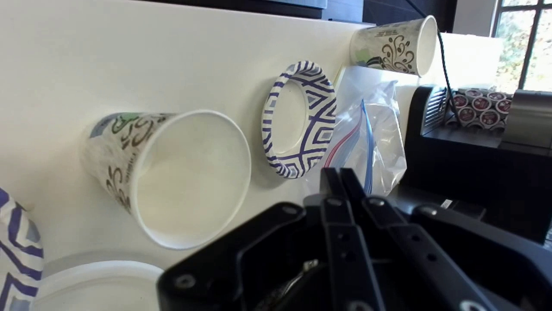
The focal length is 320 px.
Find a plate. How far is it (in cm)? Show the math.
Location: (292, 162)
Edges: (287, 178), (309, 61)
Size in pixels = √((309 − 287)² + (178 − 61)²) = 119 px
Physical size ≈ 14.6 cm
Distance = focal length × physical size ÷ size in pixels = 320 × 14.6 ÷ 119 = 39.3 cm
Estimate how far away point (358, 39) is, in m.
0.510
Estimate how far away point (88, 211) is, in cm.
26.0
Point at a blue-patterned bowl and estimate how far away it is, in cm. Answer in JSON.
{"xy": [22, 253], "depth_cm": 19.8}
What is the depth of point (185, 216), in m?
0.231
